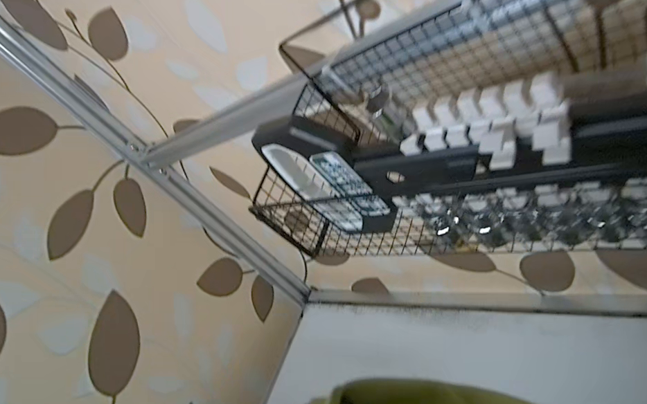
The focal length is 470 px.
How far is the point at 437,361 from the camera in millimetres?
691

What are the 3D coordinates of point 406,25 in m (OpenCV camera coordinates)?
(0.070, -0.140, 0.380)

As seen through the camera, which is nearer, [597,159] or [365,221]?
[597,159]

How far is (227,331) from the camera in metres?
0.93

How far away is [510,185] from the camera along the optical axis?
0.27 meters

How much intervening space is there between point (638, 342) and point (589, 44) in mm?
347

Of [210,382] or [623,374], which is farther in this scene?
[210,382]

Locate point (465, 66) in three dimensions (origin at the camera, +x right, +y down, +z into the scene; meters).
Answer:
(0.121, -0.109, 0.386)

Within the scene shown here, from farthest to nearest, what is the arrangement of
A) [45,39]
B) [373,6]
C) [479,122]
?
[45,39]
[373,6]
[479,122]

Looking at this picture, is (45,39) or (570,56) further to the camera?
(45,39)

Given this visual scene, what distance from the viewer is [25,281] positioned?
707mm

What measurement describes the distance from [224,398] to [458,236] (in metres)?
0.71

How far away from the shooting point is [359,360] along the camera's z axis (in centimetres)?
79.0

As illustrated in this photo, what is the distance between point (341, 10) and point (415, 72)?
3.56 inches

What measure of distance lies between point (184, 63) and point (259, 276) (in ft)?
1.68

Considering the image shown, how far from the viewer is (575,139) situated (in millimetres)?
221

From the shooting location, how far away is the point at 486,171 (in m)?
0.28

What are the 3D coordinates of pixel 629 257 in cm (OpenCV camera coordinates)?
(34.6, 5.7, 53.0)

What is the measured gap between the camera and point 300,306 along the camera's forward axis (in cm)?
102.6

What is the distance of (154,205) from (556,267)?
2.161 ft

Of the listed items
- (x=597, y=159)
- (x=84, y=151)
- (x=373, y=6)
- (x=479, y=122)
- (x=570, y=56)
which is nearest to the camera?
(x=597, y=159)

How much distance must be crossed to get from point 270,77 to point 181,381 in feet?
1.88

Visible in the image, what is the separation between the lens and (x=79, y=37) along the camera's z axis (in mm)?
640
